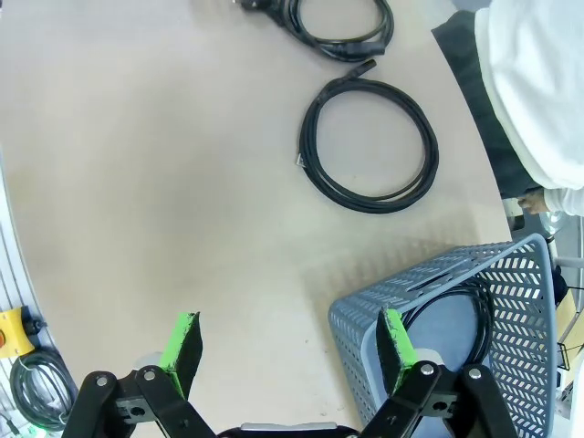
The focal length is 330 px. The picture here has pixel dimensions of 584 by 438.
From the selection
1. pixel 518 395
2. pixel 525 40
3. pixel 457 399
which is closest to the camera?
pixel 457 399

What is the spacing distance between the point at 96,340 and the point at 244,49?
369mm

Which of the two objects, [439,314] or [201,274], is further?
[439,314]

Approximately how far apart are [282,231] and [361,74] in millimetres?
205

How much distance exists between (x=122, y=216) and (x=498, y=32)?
509 mm

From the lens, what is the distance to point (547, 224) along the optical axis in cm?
100.1

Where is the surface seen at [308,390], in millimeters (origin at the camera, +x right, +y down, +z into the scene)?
(18, 186, 343)

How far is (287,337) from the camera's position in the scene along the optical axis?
1.118 feet

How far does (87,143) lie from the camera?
0.307 m

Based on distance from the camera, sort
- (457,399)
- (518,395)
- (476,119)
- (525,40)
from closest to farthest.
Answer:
1. (457,399)
2. (525,40)
3. (518,395)
4. (476,119)

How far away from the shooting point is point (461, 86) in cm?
40.9

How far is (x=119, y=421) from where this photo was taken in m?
0.081

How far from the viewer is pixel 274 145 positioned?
344 mm

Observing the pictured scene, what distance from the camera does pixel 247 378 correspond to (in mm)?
332

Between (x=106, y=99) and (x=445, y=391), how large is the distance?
39.5cm

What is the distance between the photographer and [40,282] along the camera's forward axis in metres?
0.292

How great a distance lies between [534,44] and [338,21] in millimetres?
252

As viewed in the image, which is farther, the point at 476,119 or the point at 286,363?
the point at 476,119

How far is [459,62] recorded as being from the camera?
1.305 ft

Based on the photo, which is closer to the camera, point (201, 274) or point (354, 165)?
point (201, 274)

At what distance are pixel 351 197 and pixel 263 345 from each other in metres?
0.184

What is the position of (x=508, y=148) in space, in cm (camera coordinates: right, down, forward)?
(32.5, -11.8, 41.1)

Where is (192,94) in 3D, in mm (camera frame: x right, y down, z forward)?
(-110, -145, 329)
